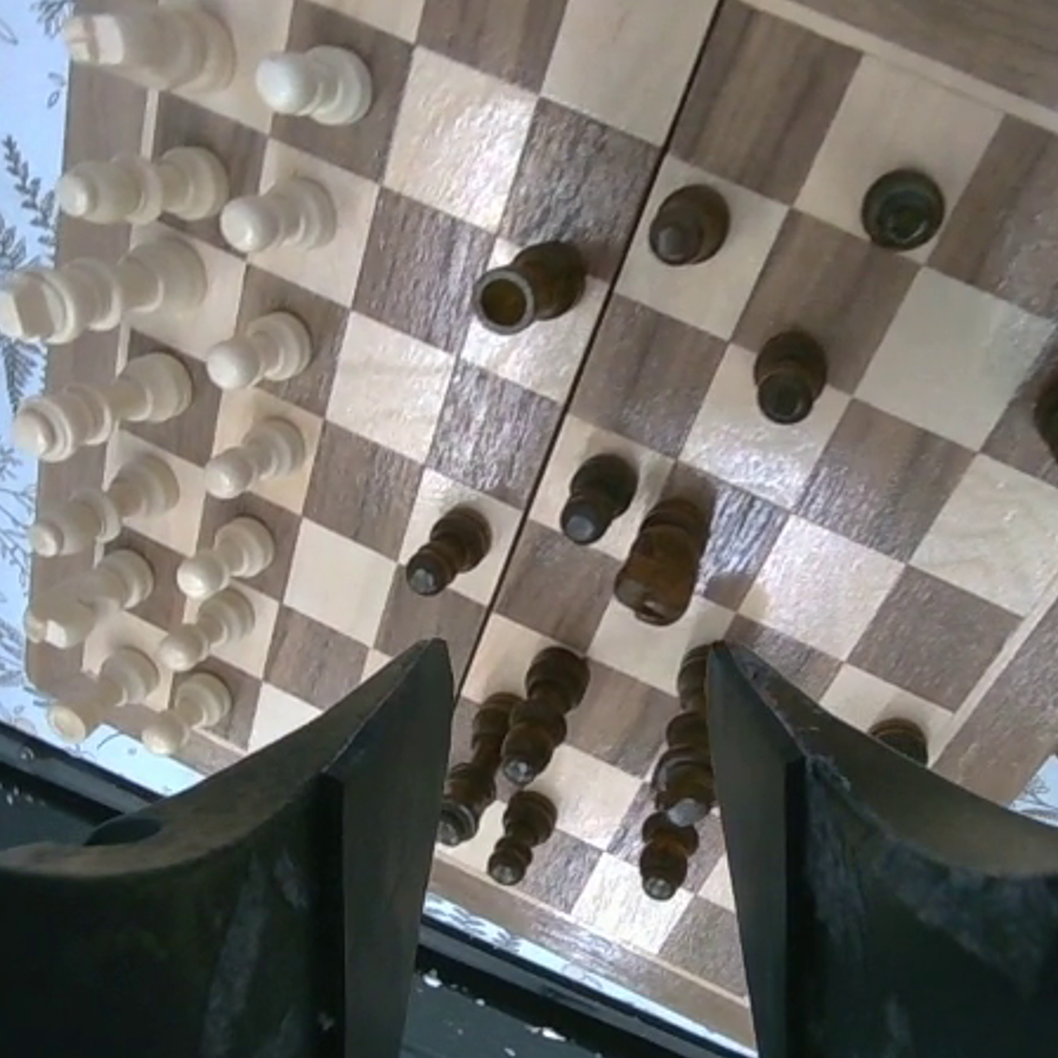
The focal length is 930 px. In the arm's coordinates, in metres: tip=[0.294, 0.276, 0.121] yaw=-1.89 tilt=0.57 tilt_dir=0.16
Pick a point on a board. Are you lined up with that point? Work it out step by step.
Board: at (900, 537)
Spot straight below the gripper: (655, 534)
Error right in the picture ≈ 0.053 m
Error up in the picture ≈ -0.005 m
Picture right, in the arm's axes = (cos(yaw), sin(yaw)) = (cos(-1.89), sin(-1.89)) = (-0.314, -0.949)
Picture up, in the arm's axes = (-sin(yaw), cos(yaw)) = (0.949, -0.314)
Move = error right × picture right + error up × picture up = 0.053 × (-0.314, -0.949) + (-0.005) × (0.949, -0.314) = (-0.021, -0.049) m
New position = tip + move = (0.294, 0.276) + (-0.021, -0.049) = (0.273, 0.227) m
Distance to move = √((-0.021)² + (-0.049)²) = 0.053 m
Lined up (within 0.02 m)? 0.053 ≥ 0.02, so no
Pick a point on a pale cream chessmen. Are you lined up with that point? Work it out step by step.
Pale cream chessmen: at (57, 423)
Spot straight below the gripper: (655, 534)
Error right in the picture ≈ -0.133 m
Error up in the picture ≈ 0.023 m
Picture right, in the arm's axes = (cos(yaw), sin(yaw)) = (cos(-1.89), sin(-1.89)) = (-0.314, -0.949)
Picture up, in the arm's axes = (-sin(yaw), cos(yaw)) = (0.949, -0.314)
Move = error right × picture right + error up × picture up = -0.133 × (-0.314, -0.949) + 0.023 × (0.949, -0.314) = (0.064, 0.119) m
New position = tip + move = (0.294, 0.276) + (0.064, 0.119) = (0.358, 0.395) m
Distance to move = √(0.064² + 0.119²) = 0.135 m
Lined up (within 0.02 m)? 0.135 ≥ 0.02, so no
